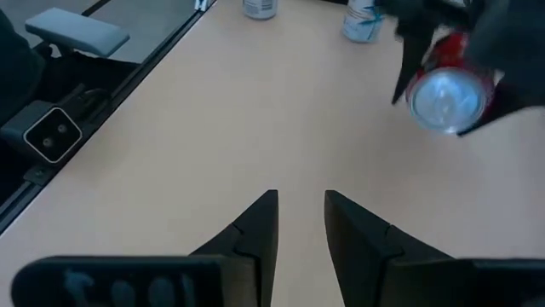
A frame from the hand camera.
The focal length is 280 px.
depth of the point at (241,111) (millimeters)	328
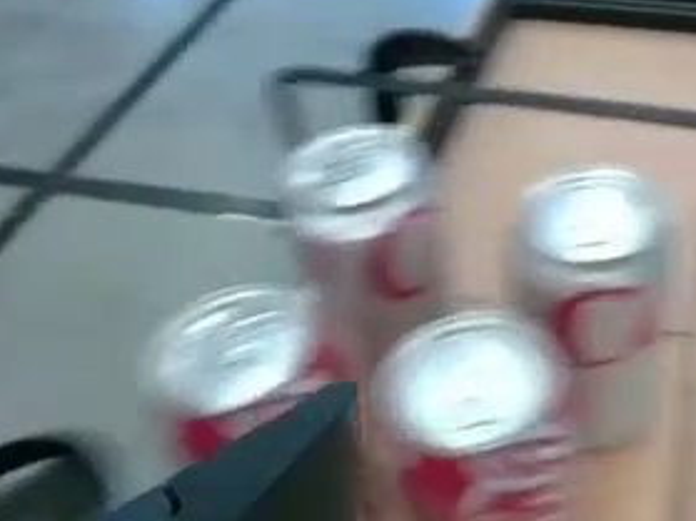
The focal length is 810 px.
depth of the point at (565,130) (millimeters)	630
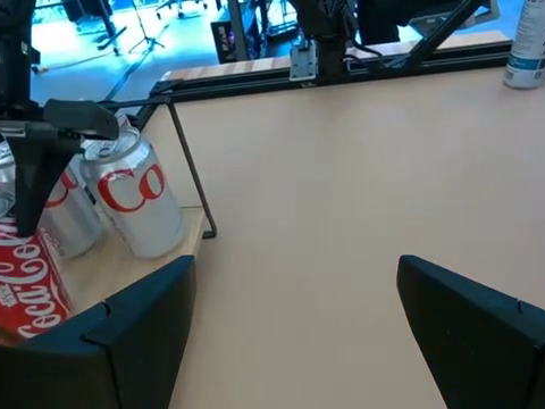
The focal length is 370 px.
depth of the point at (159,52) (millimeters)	3457
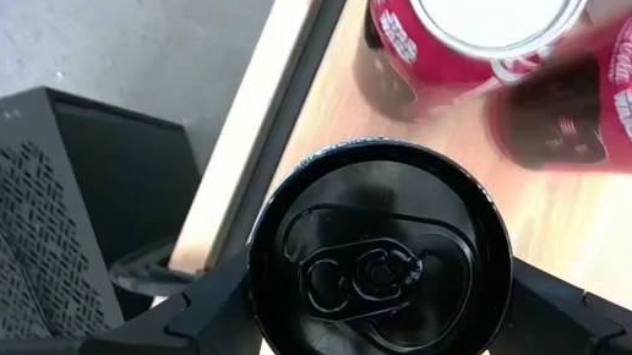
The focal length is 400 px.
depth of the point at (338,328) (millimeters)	83
